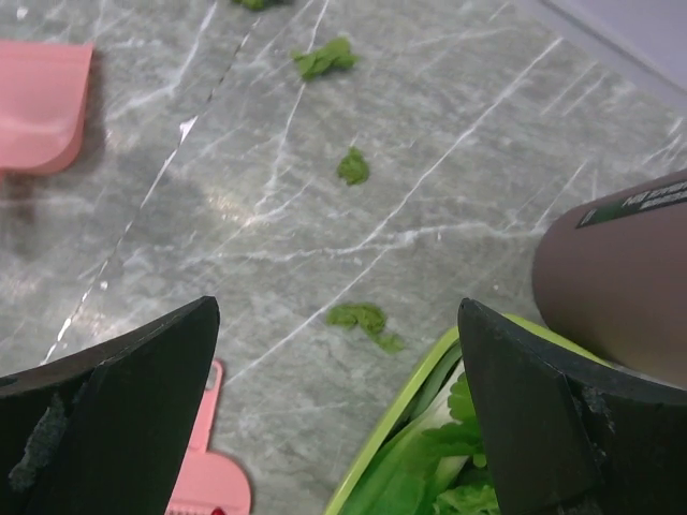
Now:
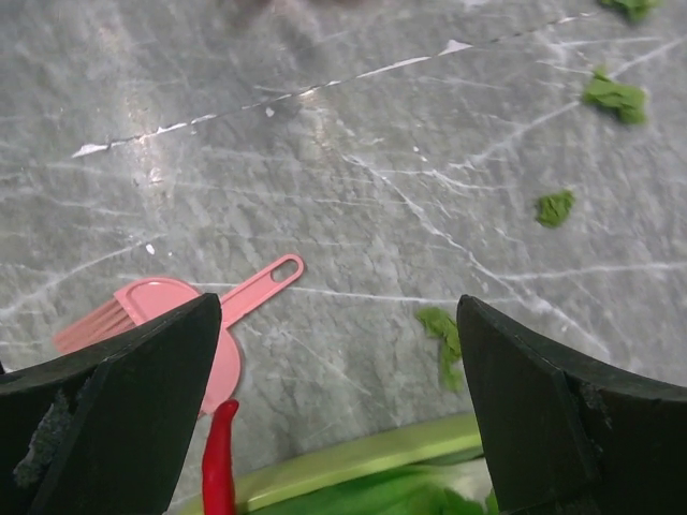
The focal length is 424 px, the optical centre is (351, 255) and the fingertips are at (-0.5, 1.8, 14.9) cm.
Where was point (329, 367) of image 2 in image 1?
[301, 411]
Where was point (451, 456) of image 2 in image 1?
[422, 395]
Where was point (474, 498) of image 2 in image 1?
[450, 419]
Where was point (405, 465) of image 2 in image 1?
[392, 433]
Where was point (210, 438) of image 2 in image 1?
out of view
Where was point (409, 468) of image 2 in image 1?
[398, 434]
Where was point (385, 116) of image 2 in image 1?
[183, 215]
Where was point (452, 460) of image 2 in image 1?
[426, 401]
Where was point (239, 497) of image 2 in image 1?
out of view
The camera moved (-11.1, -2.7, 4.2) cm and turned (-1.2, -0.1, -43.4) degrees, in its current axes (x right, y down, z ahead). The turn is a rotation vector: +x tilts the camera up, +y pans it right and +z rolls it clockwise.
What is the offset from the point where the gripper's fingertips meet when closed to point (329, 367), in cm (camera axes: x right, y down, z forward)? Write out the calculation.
Match in image 1: (301, 411)
Lens distortion: small
With the camera's turn undone = (301, 411) rotated by (1.2, 0.1, 43.4) degrees = (212, 326)
Parallax in x = 212 - 329 = -117 px
Pixels from centre = 212 - 351 = -139 px
Depth = (focal length * move right - pixels from centre * move ahead) / parallax = (424 * (-11.1) - (-139) * 4.2) / (-117) = (-4706.4 - (-583.8)) / (-117) = -4122.6 / (-117) = 35.2 cm
Right of the camera = (x - centre x) * depth / focal length = (329 - 351) * 35.2 / 424 = -1.8 cm
Down from the camera = (y - centre y) * depth / focal length = (367 - 255) * 35.2 / 424 = 9.3 cm
From the fingertips = (right, down, depth) - fingertips = (-1.8, 9.3, 35.2) - (-0.5, 1.8, 14.9) = (-1.3, 7.5, 20.3) cm
Between the fingers? no
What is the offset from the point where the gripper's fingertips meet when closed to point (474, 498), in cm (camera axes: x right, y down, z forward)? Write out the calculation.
Match in image 1: (450, 419)
Lens distortion: small
With the camera's turn undone = (450, 419) rotated by (1.2, 0.1, 43.4) degrees = (314, 433)
Parallax in x = 314 - 474 = -160 px
Pixels from centre = 314 - 351 = -37 px
Depth = (focal length * move right - pixels from centre * move ahead) / parallax = (424 * (-11.1) - (-37) * 4.2) / (-160) = (-4706.4 - (-155.4)) / (-160) = -4551 / (-160) = 28.4 cm
Right of the camera: about 8.4 cm
Down from the camera: about 16.5 cm
From the fingertips = (right, down, depth) - fingertips = (8.4, 16.5, 28.4) - (-0.5, 1.8, 14.9) = (8.9, 14.7, 13.5) cm
Between the fingers? no
